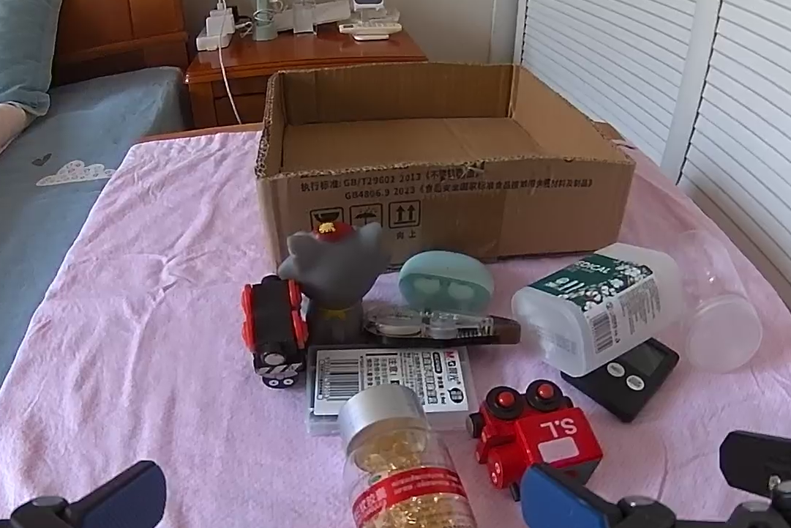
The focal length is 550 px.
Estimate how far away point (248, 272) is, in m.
0.365
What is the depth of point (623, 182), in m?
0.321
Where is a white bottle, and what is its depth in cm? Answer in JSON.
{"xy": [600, 306], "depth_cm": 24.7}
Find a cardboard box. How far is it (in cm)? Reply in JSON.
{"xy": [506, 181], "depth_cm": 31.6}
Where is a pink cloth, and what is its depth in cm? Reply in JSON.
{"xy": [132, 365], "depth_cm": 30.6}
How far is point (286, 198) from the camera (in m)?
0.311
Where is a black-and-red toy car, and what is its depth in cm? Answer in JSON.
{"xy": [275, 332], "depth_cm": 26.0}
